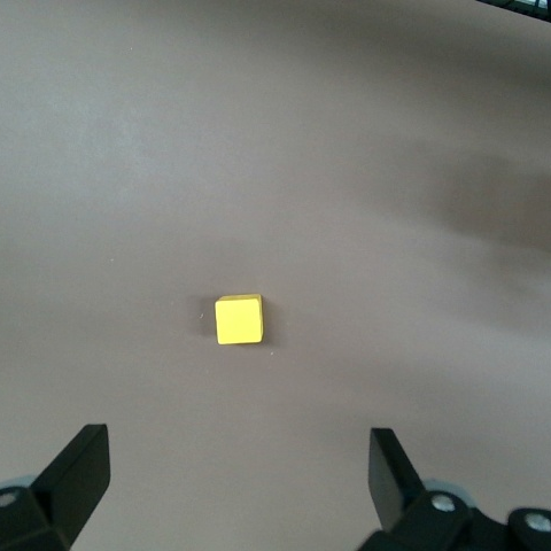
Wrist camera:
For alignment with the yellow block at (238, 310), would you move the gripper left or right? -> left
How much farther forward along the tool axis is the yellow block at (238, 310) than the fingertips in inches? Round it. -> 13
